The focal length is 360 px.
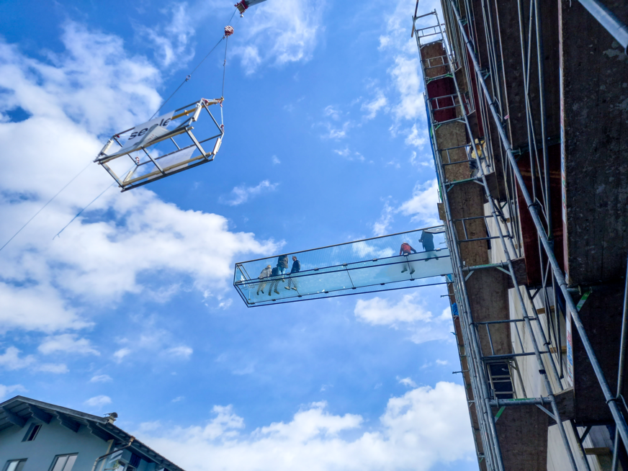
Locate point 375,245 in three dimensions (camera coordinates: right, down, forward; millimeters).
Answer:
(2063, 326, 12023)

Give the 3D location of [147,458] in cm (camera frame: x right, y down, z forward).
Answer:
(-748, 1004, 1617)

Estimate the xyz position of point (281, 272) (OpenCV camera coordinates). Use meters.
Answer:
(-1.24, 1.41, 13.60)

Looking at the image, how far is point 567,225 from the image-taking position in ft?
10.8

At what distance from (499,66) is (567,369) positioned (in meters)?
4.56

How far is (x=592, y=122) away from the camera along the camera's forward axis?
9.30 feet

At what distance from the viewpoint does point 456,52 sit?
35.6ft

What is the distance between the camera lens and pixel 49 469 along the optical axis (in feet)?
48.9

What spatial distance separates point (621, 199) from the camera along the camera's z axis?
3088mm

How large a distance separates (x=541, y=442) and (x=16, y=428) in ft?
71.2

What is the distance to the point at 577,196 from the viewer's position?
3.12m

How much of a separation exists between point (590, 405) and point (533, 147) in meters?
3.41

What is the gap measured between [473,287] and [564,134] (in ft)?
16.9

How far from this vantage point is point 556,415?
4609 millimetres

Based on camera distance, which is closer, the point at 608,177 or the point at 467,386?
the point at 608,177

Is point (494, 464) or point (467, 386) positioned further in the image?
point (467, 386)

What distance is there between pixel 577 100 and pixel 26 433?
2297 centimetres

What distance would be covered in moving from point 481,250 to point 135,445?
16094mm

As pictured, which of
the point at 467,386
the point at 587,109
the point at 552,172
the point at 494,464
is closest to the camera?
the point at 587,109

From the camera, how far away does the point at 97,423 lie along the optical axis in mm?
14859

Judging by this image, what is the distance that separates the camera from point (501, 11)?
4238mm

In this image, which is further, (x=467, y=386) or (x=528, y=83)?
(x=467, y=386)

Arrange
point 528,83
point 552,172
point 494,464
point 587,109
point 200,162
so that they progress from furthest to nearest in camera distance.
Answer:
point 200,162 → point 494,464 → point 552,172 → point 528,83 → point 587,109
